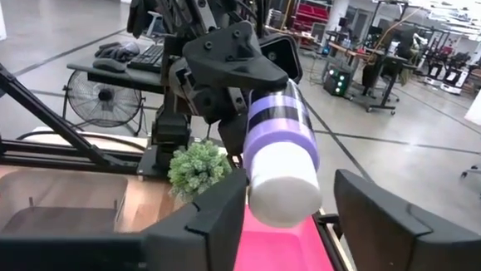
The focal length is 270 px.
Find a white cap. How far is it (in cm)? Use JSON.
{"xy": [285, 194], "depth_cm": 9.6}
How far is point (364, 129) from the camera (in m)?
4.089
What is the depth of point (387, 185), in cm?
271.2
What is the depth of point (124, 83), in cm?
110.8
